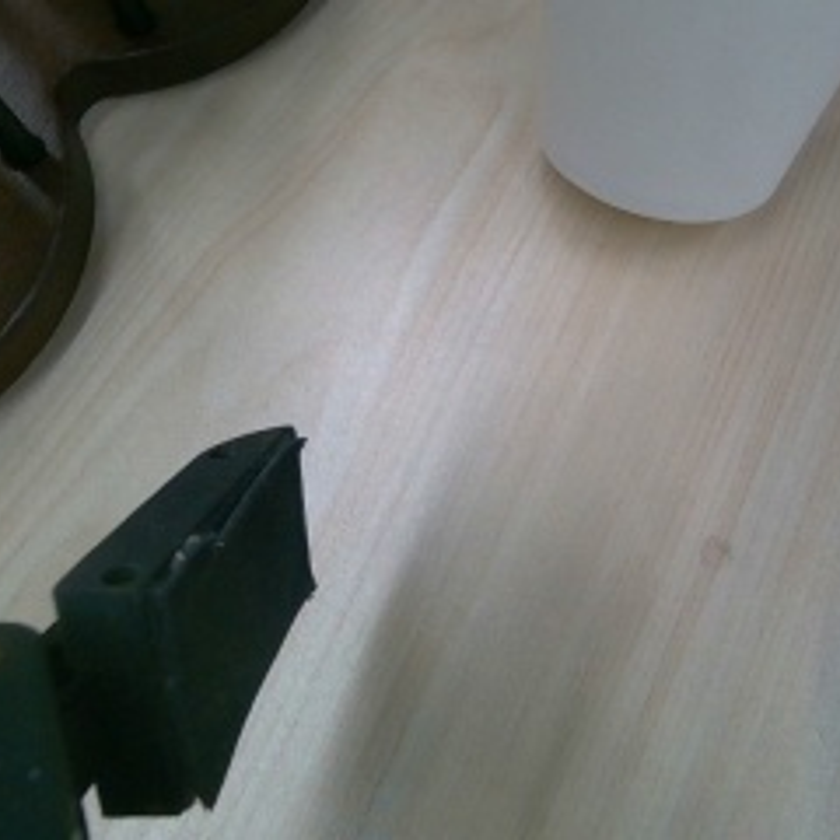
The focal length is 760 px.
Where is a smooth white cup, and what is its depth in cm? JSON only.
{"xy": [691, 85], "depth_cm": 12.5}
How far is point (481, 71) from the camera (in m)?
0.177
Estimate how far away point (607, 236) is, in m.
0.166
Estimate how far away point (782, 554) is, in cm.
14.5
